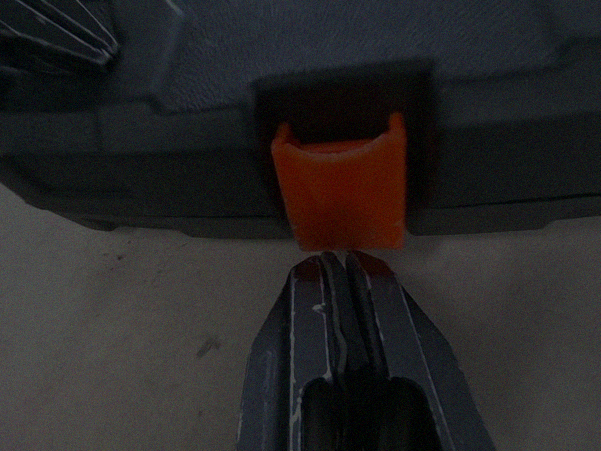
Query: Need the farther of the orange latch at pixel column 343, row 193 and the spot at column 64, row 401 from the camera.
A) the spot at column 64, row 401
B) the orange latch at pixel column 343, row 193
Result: A
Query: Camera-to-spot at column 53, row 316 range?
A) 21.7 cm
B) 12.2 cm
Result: B
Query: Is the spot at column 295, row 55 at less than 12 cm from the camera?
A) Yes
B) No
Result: A
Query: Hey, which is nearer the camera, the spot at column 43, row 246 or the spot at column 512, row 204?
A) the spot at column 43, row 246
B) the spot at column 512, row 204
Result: B
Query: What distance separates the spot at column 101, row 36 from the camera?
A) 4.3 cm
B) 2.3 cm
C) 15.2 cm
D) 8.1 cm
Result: D
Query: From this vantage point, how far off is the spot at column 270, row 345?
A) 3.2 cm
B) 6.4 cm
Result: B
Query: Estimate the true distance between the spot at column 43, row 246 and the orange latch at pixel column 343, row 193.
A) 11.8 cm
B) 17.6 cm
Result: A
